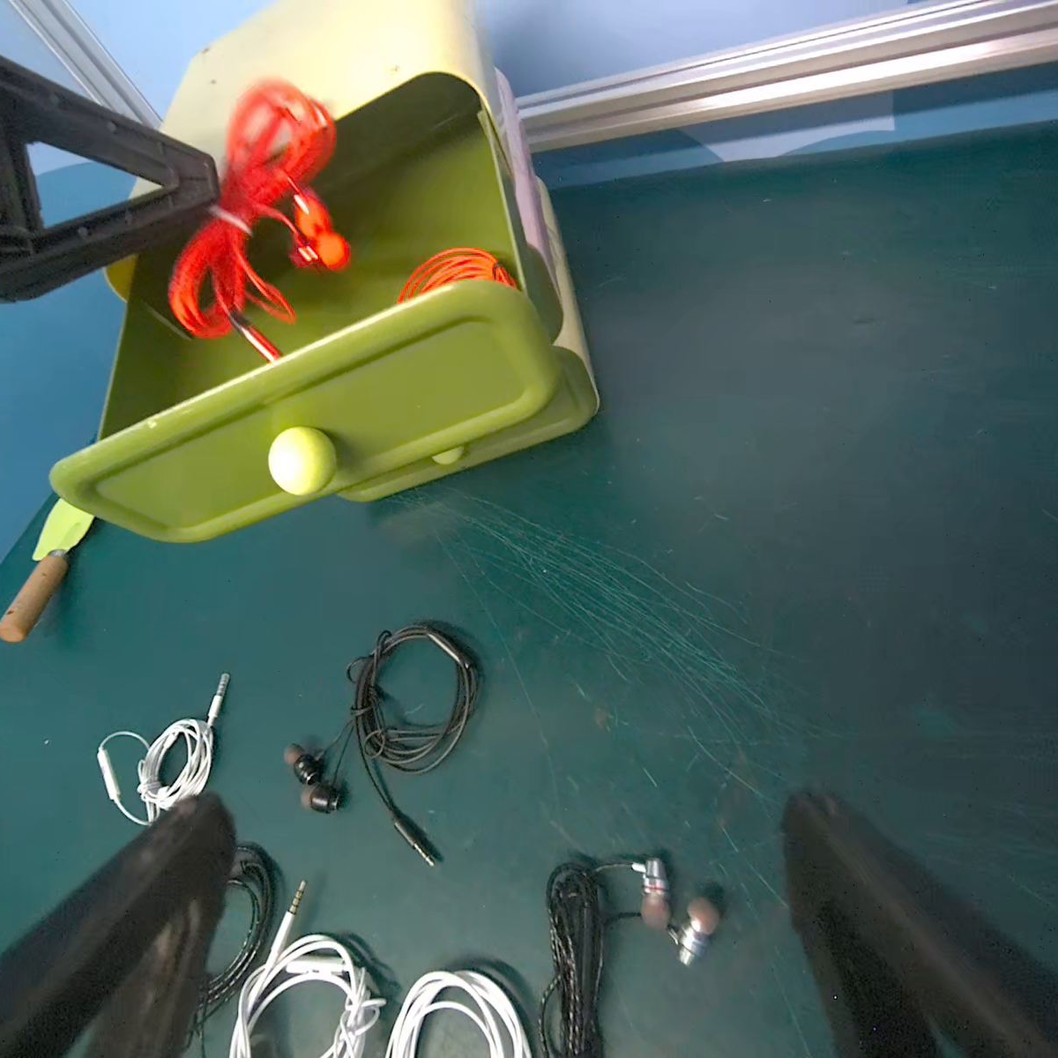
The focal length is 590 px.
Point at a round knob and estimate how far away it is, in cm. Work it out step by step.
Location: (301, 453)
Opposite edges: (268, 461), (337, 461)
Size in pixels = 337 - 268 = 69 px
Actual size: about 2.4 cm
Depth = focal length * actual size / size in pixels = 590 * 2.4 / 69 = 20.5 cm
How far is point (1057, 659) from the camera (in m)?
0.245
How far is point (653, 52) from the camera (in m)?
0.439
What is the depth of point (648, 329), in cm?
43.1
